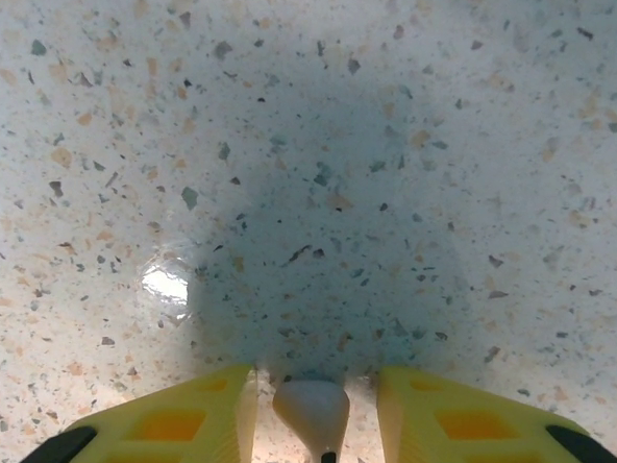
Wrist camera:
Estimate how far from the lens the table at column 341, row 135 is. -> Roughly 3.1 inches
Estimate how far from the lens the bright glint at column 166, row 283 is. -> Roughly 3.5 inches
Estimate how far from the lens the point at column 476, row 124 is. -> Roughly 3.0 inches
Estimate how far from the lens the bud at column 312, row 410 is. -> Roughly 3.3 inches
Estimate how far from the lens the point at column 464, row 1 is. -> Roughly 2.8 inches
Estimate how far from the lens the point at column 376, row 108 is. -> Roughly 3.0 inches
